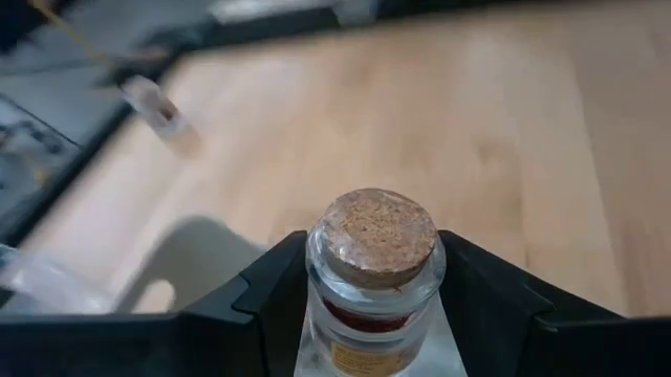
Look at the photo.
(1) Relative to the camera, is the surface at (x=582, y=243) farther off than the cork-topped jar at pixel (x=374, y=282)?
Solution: Yes.
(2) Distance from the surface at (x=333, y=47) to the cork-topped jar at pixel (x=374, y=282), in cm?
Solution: Around 43.1 cm.
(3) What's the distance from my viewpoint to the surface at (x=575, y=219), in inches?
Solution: Around 8.7 in.
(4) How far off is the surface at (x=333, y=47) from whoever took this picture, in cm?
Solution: Around 45.3 cm.
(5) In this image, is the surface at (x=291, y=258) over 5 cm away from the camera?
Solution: Yes.
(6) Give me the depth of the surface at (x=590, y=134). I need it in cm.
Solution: Around 25.7 cm.
